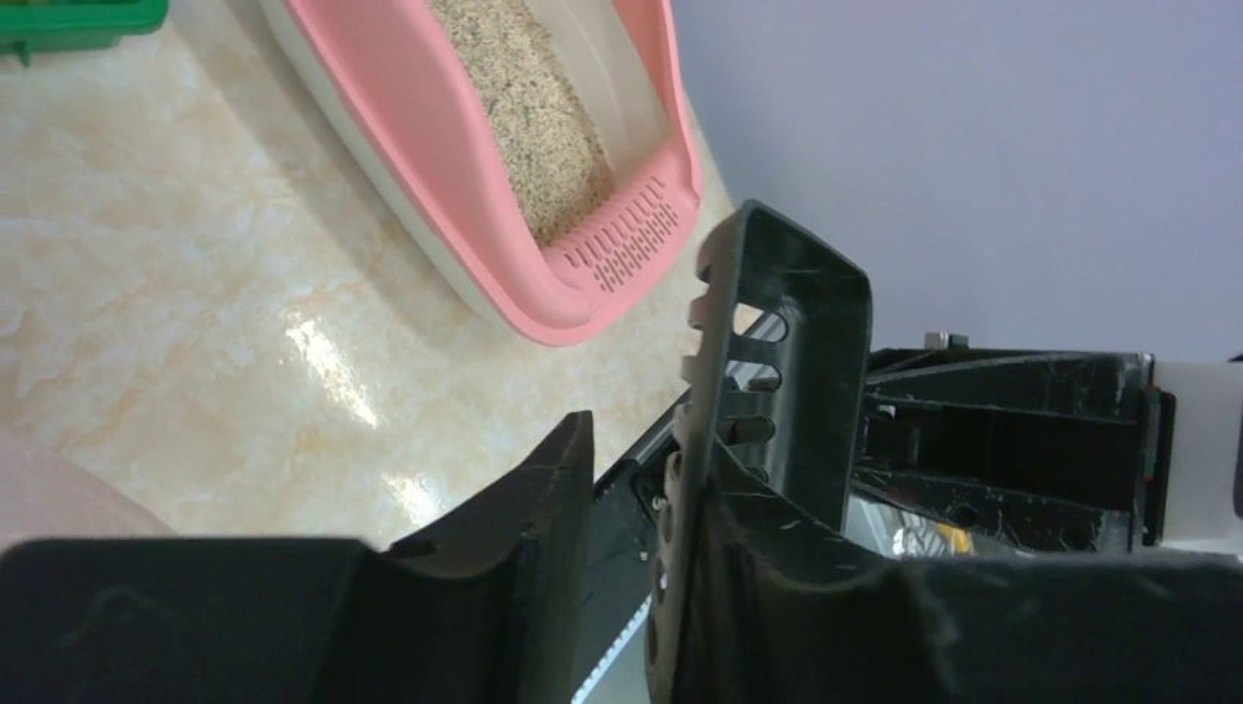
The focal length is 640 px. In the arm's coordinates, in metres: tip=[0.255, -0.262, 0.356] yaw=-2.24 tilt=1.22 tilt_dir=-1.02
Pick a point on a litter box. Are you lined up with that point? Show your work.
Litter box: pixel (368, 50)
Going straight down, the gripper lands at: (254, 465)
Error right in the image ≈ 0.004 m
Error up in the image ≈ 0.232 m
Image right, in the arm's axes = (cos(yaw), sin(yaw)) = (cos(-2.24), sin(-2.24)) = (-0.620, -0.784)
Image up, in the arm's axes = (-sin(yaw), cos(yaw)) = (0.784, -0.620)
Move = error right × image right + error up × image up = 0.004 × (-0.620, -0.784) + 0.232 × (0.784, -0.620) = (0.179, -0.147) m
Goal = tip + move = (0.255, -0.262) + (0.179, -0.147) = (0.434, -0.409) m
Length of the move = √(0.179² + (-0.147)²) = 0.232 m
Lined up (within 0.02 m)? 0.232 ≥ 0.02, so no
